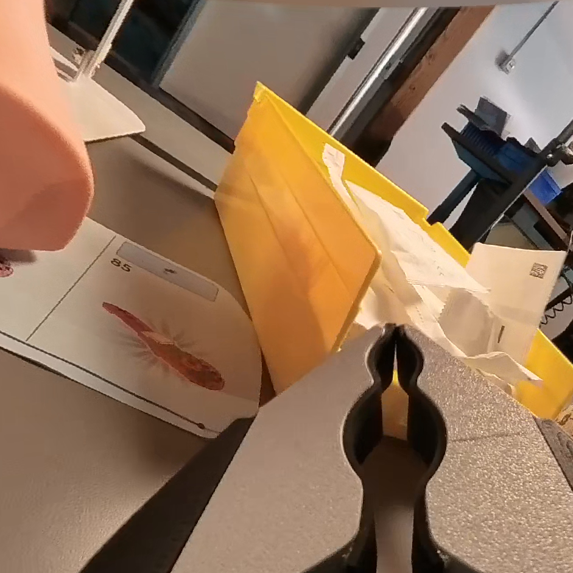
What's the camera's distance to the spot at pixel (301, 495)?
A. 7.6 centimetres
B. 1.7 centimetres
C. 3.6 centimetres
D. 16.1 centimetres
A
Please give distance of the spot at pixel (321, 92) from the spot at pixel (525, 435).
A. 758.0 centimetres
B. 1301.4 centimetres
C. 441.5 centimetres
C
depth check: the spot at pixel (302, 84) vs the spot at pixel (305, 531), which is farther
A. the spot at pixel (302, 84)
B. the spot at pixel (305, 531)
A
How much more distant than the spot at pixel (525, 435) is the spot at pixel (321, 92)?
A. 231.9 centimetres
B. 414.5 centimetres
C. 740.9 centimetres
B
Not the pixel distance, the real one: how far is the spot at pixel (137, 305) from the spot at pixel (301, 495)?
A. 20.6 centimetres
B. 36.1 centimetres
A
